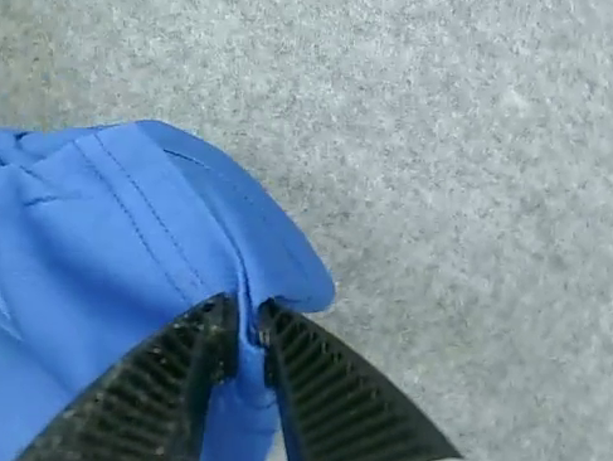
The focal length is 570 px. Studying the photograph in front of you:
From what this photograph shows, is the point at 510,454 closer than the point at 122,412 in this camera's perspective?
No

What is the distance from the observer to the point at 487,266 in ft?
0.947

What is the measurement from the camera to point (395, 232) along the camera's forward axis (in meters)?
0.276

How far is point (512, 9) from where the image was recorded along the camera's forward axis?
0.297 meters

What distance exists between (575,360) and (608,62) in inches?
6.18

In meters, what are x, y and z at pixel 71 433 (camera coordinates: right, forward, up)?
(-0.036, 0.087, -0.031)

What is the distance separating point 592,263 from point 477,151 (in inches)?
3.34

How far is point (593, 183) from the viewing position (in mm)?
305

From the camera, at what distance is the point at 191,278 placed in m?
0.144

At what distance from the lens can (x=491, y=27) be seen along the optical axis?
294mm

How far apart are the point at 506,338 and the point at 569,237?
62 millimetres

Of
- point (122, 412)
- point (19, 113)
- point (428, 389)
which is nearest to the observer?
point (122, 412)

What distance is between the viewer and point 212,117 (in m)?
0.255

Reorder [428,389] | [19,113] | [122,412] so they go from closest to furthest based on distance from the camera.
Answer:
[122,412]
[19,113]
[428,389]

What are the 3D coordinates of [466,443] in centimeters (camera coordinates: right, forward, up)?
(7.8, 28.5, -10.4)

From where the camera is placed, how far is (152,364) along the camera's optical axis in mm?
104

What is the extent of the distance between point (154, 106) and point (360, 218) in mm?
107

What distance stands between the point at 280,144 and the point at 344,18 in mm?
69

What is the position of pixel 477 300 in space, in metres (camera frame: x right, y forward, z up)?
(0.084, 0.287, -0.034)

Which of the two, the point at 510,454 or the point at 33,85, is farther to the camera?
the point at 510,454

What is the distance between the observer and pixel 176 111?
0.822 ft

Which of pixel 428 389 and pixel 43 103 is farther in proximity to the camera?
pixel 428 389

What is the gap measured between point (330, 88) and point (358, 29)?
0.107 feet
